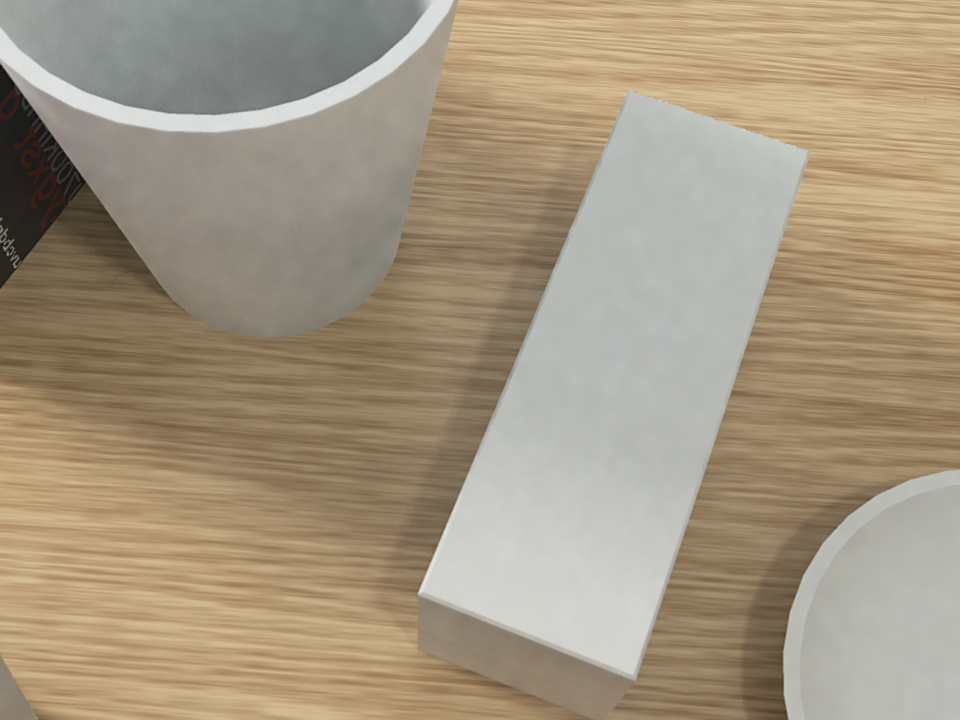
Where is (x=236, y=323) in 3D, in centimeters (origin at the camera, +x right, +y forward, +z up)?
(-5.2, 27.2, 0.8)

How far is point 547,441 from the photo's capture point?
0.742 ft

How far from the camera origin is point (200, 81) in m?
0.283

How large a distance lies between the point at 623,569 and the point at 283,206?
8.4 cm

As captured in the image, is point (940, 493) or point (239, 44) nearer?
point (940, 493)

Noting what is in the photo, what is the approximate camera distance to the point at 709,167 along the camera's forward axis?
9.94 inches

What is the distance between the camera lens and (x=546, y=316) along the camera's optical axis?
237 mm

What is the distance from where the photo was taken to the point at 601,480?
0.734ft

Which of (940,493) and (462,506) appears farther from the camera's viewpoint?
(940,493)

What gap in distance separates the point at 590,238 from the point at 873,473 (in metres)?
0.084

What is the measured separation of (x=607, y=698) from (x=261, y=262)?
3.99 inches

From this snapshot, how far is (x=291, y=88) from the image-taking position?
0.954 feet

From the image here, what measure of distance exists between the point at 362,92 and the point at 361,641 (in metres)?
0.113

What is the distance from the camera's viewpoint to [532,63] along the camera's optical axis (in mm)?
314

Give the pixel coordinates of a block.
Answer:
[611,411]

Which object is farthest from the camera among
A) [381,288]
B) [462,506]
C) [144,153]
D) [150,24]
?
[381,288]

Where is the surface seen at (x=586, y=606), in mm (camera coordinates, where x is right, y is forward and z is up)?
(18, 214, -41)

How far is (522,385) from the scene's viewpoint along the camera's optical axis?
0.231 metres
